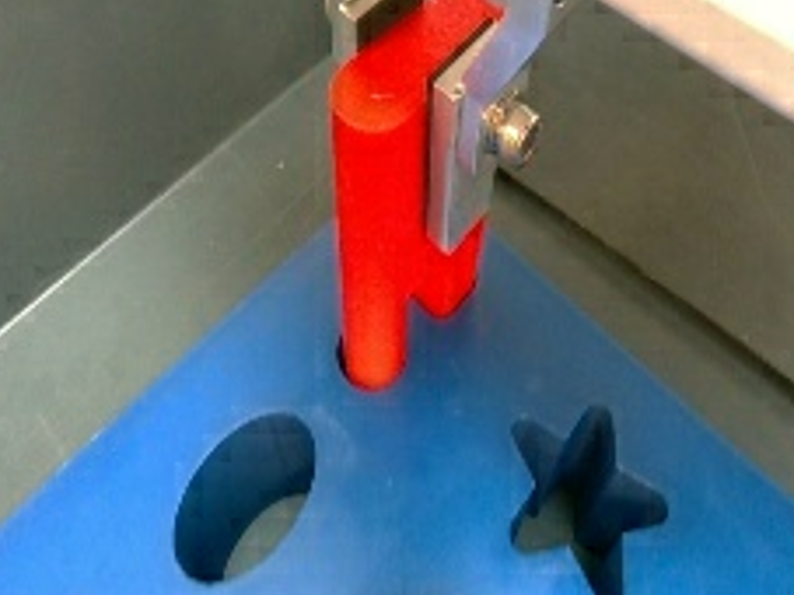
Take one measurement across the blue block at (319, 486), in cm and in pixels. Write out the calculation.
True size: about 21.4 cm
Opposite edges: (47, 486), (771, 486)
Apparent size = 771 - 47 = 724 px
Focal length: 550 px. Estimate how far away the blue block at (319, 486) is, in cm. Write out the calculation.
Distance = focal length * true size / apparent size = 550 * 21.4 / 724 = 16.3 cm
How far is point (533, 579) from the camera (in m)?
0.147
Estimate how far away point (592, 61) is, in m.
0.255
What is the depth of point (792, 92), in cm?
6.3
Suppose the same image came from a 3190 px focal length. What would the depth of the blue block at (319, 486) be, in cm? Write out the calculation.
Distance = focal length * true size / apparent size = 3190 * 21.4 / 724 = 94.3 cm
